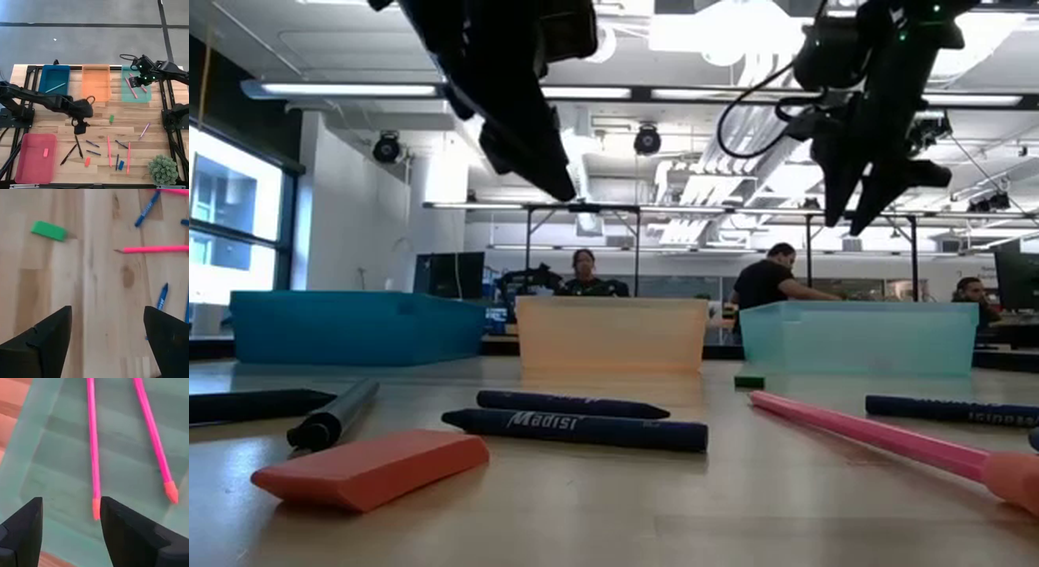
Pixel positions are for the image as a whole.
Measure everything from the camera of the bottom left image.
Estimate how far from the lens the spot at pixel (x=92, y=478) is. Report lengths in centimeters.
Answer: I'd estimate 25.9 cm.
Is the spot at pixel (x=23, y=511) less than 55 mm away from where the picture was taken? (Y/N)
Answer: N
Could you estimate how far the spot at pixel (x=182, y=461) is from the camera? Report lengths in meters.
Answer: Close to 0.258 m.
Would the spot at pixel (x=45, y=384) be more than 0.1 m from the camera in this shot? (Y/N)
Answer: Y
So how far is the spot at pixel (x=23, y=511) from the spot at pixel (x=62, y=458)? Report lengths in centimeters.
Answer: I'd say 17.8 cm.
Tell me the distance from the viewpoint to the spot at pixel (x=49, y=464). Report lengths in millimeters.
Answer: About 258 mm.
